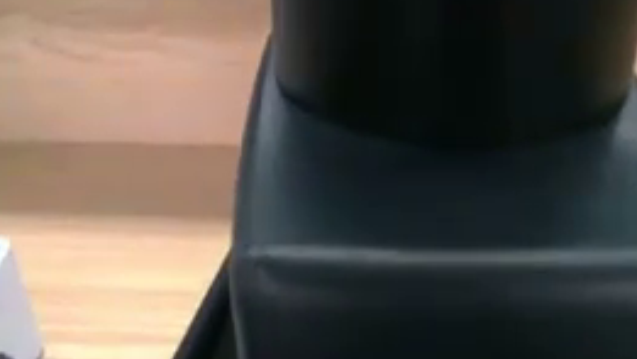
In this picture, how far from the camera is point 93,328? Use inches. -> about 16.6 in
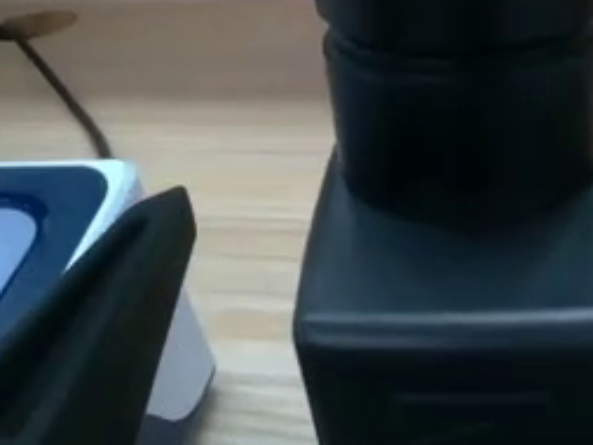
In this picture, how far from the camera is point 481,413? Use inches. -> about 3.0 in
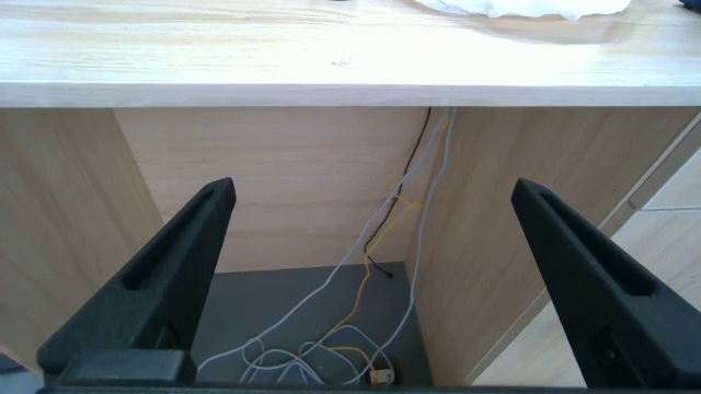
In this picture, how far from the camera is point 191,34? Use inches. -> about 10.9 in
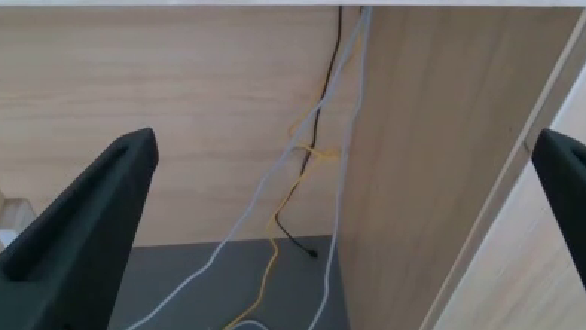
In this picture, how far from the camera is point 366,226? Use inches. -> about 35.8 in
